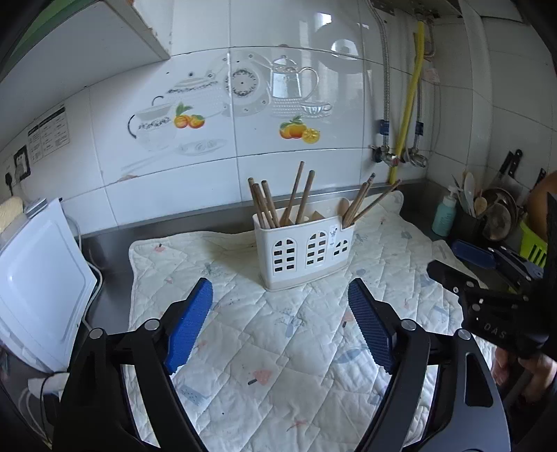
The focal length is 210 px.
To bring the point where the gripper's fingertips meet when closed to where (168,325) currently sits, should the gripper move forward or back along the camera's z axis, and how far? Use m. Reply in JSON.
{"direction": "back", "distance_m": 0.058}

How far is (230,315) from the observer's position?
355 millimetres

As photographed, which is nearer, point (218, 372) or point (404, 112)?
point (218, 372)

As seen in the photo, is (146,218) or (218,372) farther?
(146,218)

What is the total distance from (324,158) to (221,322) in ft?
1.431

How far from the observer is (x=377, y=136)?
20.43 inches

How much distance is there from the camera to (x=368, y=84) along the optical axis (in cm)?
43.8

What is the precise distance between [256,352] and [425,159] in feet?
2.094

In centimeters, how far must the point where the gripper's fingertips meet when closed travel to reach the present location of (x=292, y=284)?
29.5

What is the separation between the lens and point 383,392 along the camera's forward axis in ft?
0.682

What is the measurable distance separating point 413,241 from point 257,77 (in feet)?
1.869

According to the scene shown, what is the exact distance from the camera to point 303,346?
296mm

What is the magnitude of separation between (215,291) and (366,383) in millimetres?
323

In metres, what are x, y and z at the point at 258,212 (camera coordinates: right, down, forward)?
(-0.031, -0.018, 0.307)

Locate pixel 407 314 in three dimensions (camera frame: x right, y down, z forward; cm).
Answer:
(23.7, 16.7, 32.4)

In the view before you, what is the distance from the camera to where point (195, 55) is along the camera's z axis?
1.013ft

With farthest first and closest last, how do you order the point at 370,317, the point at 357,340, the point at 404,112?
1. the point at 404,112
2. the point at 357,340
3. the point at 370,317

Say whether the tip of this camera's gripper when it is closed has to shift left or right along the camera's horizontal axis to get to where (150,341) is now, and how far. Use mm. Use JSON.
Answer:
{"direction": "left", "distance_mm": 49}

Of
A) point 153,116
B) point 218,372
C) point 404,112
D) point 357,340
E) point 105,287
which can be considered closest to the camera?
point 218,372

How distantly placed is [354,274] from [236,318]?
0.258m

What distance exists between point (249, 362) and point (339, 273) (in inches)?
10.34

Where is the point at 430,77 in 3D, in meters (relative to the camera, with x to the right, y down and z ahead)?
(0.471, -0.466, 0.426)

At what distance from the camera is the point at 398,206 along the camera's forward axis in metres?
0.618

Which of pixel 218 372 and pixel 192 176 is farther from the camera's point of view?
pixel 192 176

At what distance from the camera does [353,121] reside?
48.2 cm

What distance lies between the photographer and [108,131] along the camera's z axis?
319 millimetres

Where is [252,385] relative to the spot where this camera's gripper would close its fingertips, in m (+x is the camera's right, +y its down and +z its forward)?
(-0.039, 0.193, 0.109)
